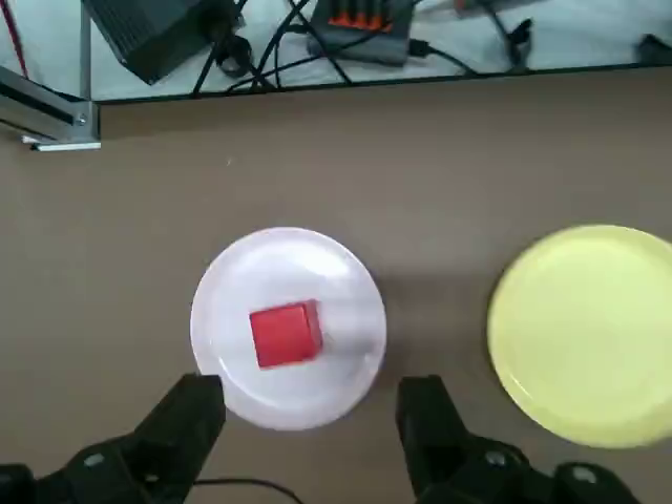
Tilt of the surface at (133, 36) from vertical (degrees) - 88 degrees
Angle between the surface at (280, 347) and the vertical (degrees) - 88 degrees
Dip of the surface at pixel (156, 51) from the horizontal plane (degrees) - 89 degrees
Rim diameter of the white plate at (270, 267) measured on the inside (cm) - 17cm
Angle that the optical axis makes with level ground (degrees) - 83 degrees
